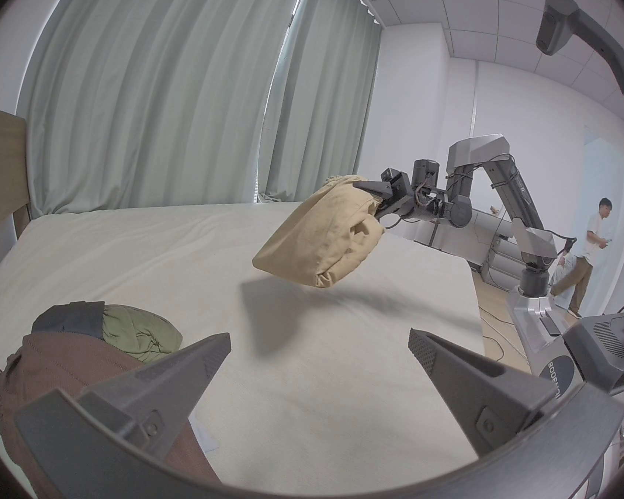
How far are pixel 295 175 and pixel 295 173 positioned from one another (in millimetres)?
23

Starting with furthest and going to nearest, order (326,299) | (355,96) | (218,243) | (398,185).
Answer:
(355,96) → (218,243) → (326,299) → (398,185)

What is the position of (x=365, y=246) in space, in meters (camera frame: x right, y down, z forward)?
(0.069, -0.004, 0.241)

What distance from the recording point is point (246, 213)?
1.062 metres

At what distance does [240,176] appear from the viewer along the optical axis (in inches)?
49.03

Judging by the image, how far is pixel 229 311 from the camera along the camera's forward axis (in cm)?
35.4

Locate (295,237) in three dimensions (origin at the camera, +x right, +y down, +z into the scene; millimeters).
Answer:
(-22, -17, 261)

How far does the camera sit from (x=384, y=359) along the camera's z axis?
12.25 inches

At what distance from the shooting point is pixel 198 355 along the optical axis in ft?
0.234

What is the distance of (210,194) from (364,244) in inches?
47.93

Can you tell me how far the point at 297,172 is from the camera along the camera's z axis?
5.279ft

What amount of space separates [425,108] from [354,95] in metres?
0.804

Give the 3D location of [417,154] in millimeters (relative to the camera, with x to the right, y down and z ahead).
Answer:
(1152, -1027, 1775)

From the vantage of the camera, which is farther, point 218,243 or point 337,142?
point 337,142

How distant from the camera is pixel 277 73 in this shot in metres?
1.046

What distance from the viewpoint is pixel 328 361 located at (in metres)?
0.297

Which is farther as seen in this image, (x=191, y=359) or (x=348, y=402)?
(x=348, y=402)

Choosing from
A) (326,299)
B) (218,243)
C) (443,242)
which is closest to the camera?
(326,299)

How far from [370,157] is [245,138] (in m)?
1.506

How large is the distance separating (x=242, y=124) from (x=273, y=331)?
4.200ft

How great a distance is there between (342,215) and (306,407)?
26.6 cm

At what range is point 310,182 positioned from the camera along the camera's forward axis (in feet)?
5.905

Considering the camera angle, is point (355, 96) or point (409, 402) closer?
point (409, 402)
